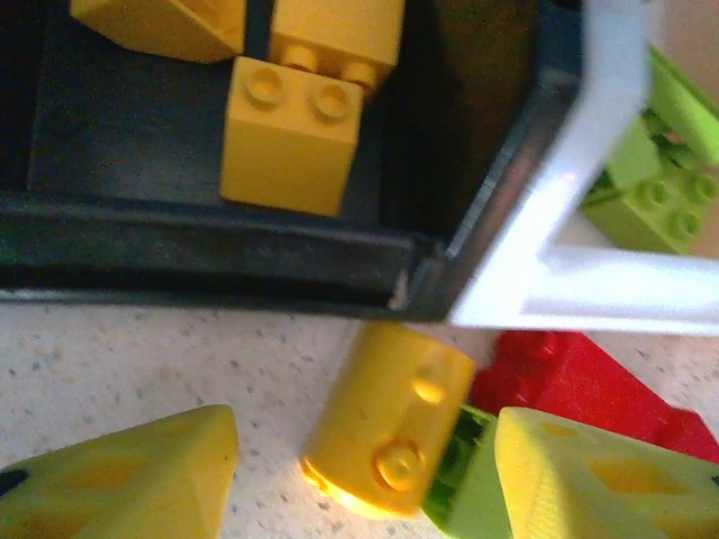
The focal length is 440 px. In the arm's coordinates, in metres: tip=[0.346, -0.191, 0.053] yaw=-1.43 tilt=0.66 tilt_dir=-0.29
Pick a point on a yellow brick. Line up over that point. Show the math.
Yellow brick: at (293, 120)
Going straight down, the gripper lands at: (341, 410)
Offset right in the image ≈ -0.016 m
Offset up in the image ≈ 0.072 m
Image right, in the arm's axes = (cos(yaw), sin(yaw)) = (cos(-1.43), sin(-1.43)) = (0.140, -0.990)
Image up, in the arm's axes = (-sin(yaw), cos(yaw)) = (0.990, 0.140)
Move = offset right * image right + offset up * image up = -0.016 * (0.140, -0.990) + 0.072 * (0.990, 0.140) = (0.069, 0.026) m
Goal = tip + move = (0.346, -0.191) + (0.069, 0.026) = (0.415, -0.165) m
Length of the move = sqrt(0.069^2 + 0.026^2) = 0.074 m
Lined up already (within 0.02 m)? 0.074 >= 0.02, so no
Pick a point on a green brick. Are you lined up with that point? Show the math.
Green brick: at (465, 505)
Going straight down, the gripper lands at: (341, 410)
Offset right in the image ≈ 0.029 m
Offset up in the image ≈ -0.022 m
Image right, in the arm's axes = (cos(yaw), sin(yaw)) = (cos(-1.43), sin(-1.43)) = (0.140, -0.990)
Image up, in the arm's axes = (-sin(yaw), cos(yaw)) = (0.990, 0.140)
Move = offset right * image right + offset up * image up = 0.029 * (0.140, -0.990) + (-0.022) * (0.990, 0.140) = (-0.018, -0.032) m
Goal = tip + move = (0.346, -0.191) + (-0.018, -0.032) = (0.328, -0.223) m
Length of the move = sqrt((-0.018)^2 + (-0.032)^2) = 0.037 m
Lined up (within 0.02 m)? 0.037 >= 0.02, so no
